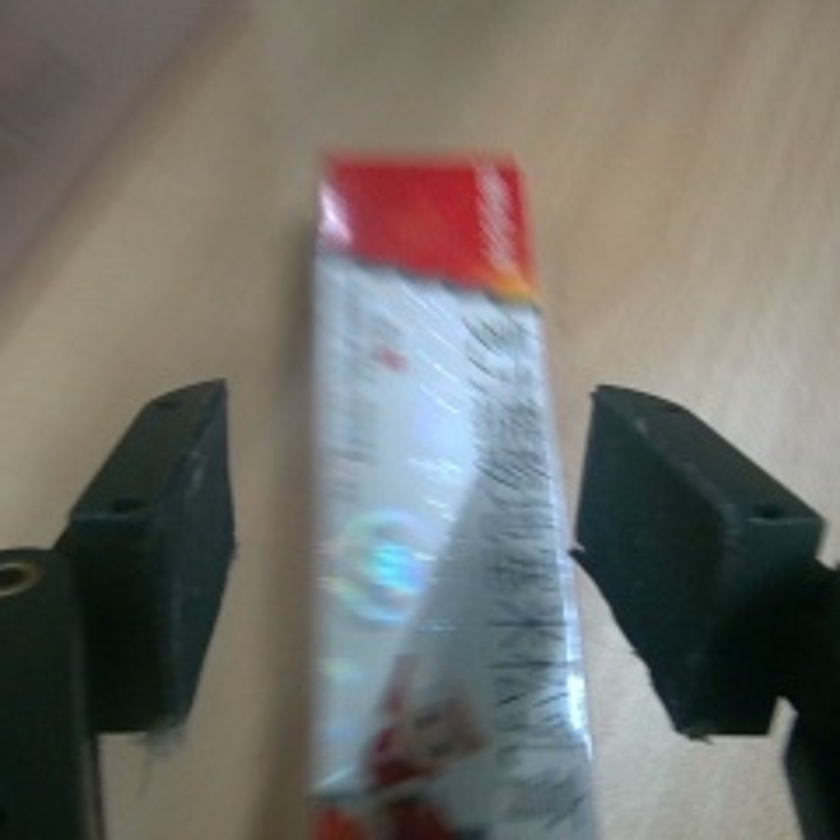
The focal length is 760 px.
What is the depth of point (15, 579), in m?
0.069
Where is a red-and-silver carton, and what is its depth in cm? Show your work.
Position in the image: (449, 526)
Opposite edges: (316, 497), (561, 497)
Size in pixels = 561 − 316 = 245 px
True size ≈ 3.7 cm
Depth = focal length × true size / size in pixels = 760 × 3.7 / 245 = 11.5 cm
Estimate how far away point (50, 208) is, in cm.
16.9
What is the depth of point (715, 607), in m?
0.073
